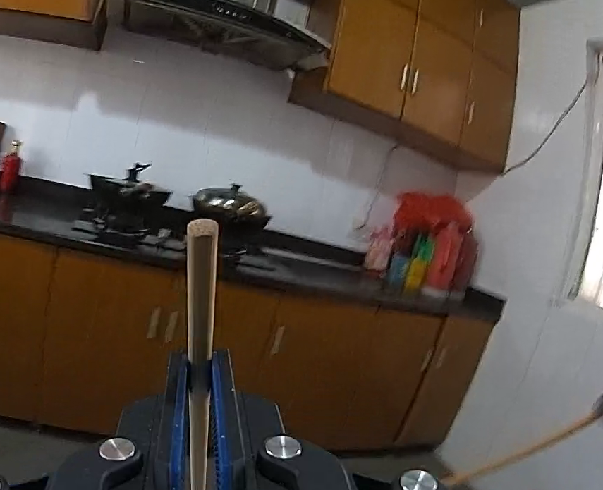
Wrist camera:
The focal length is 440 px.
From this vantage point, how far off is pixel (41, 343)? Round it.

1.2 meters

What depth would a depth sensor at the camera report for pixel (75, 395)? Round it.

1.3 meters

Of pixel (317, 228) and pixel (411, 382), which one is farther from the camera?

Pixel (317, 228)

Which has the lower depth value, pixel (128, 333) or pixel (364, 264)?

Pixel (128, 333)

